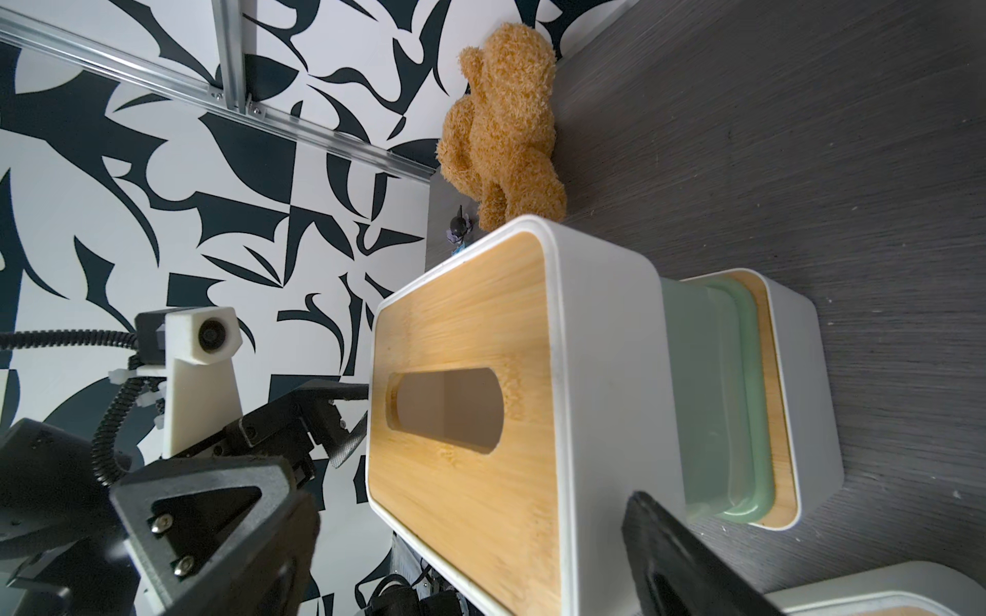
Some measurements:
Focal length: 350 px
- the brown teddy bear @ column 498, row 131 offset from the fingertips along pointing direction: 43.0 centimetres
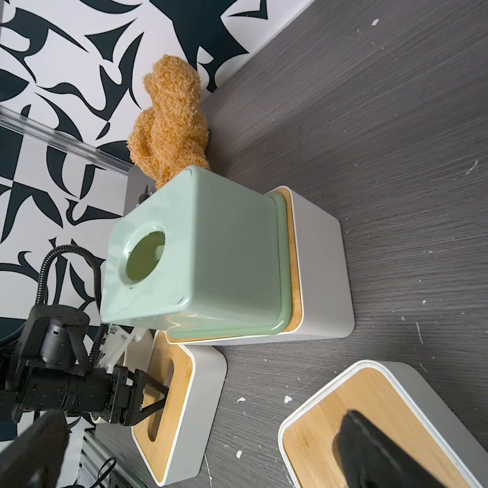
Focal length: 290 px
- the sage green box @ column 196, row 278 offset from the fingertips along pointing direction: 11.2 centimetres
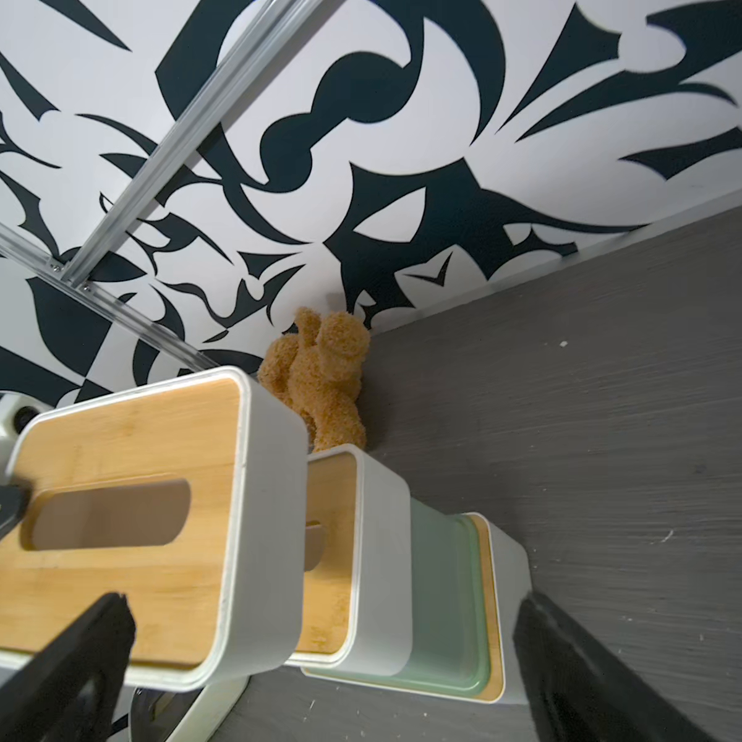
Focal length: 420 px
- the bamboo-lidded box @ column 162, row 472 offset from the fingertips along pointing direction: 9.3 centimetres
